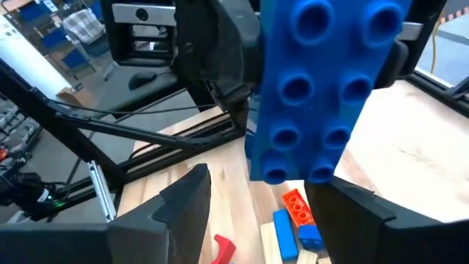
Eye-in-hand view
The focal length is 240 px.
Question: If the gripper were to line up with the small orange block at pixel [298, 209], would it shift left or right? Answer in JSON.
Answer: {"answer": "right"}

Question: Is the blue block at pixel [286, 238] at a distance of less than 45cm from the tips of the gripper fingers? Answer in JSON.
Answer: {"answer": true}

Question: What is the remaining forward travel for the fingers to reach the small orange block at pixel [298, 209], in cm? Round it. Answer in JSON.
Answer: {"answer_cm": 22}

